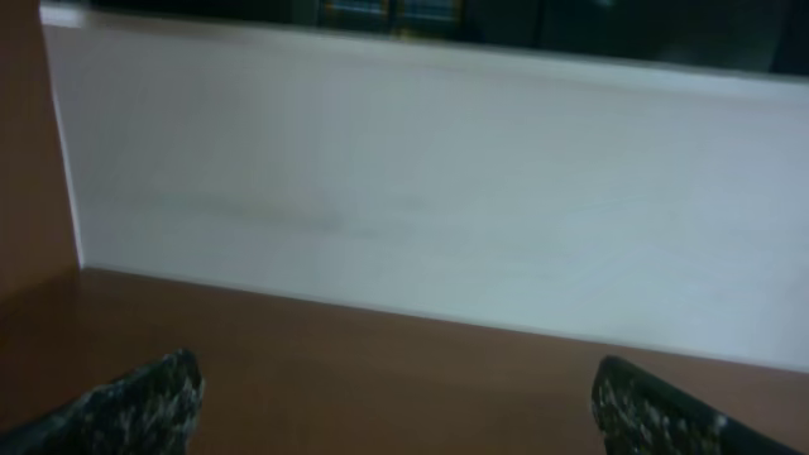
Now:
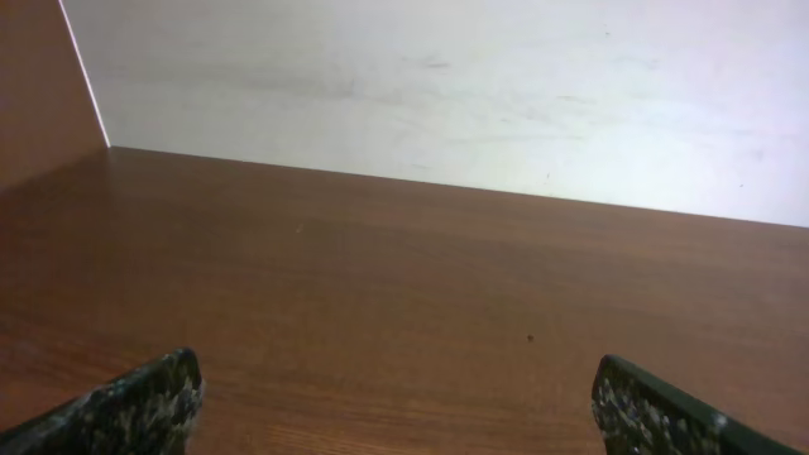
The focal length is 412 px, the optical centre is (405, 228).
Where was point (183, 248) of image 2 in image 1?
hidden
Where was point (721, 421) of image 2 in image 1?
on the gripper
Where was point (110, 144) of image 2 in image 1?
[84, 266]
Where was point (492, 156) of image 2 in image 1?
[468, 290]
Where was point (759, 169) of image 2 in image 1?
[724, 311]
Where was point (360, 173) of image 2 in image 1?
[337, 302]
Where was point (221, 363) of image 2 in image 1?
out of view
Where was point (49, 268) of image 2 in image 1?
out of view
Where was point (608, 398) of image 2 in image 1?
on the gripper
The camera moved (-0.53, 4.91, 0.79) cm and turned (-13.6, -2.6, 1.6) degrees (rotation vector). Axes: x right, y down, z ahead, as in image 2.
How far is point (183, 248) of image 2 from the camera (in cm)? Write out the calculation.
Same point in image 1: hidden, so can't triangulate
Estimated depth ~ 43.5 cm
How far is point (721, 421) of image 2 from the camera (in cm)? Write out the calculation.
Same point in image 1: it moves with the camera, so can't triangulate
Estimated depth ~ 6.5 cm
